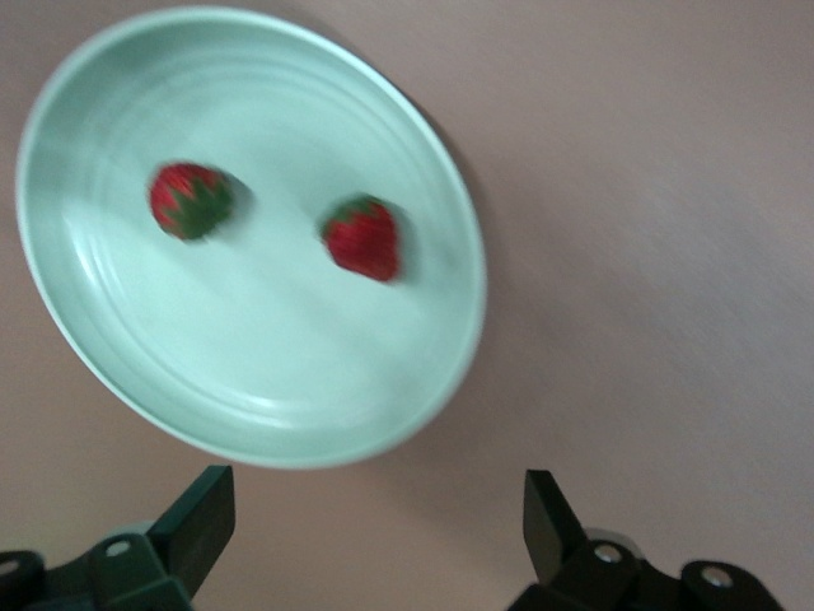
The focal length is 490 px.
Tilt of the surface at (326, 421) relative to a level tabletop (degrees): 43°
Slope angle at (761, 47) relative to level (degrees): 0°
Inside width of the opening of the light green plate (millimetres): 192 mm
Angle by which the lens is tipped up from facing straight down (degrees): 26°
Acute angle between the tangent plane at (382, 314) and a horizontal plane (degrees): 4°
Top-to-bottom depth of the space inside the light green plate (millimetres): 25 mm
